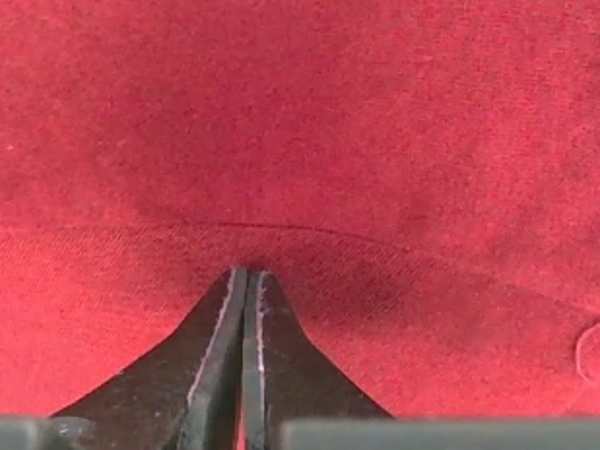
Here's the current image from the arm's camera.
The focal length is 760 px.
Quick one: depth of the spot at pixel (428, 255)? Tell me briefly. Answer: It's roughly 14.9cm from the lens.
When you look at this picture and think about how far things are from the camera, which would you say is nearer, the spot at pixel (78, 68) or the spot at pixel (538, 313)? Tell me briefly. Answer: The spot at pixel (78, 68), it seems.
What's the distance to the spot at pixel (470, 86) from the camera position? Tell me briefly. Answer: About 12.9cm from the camera.
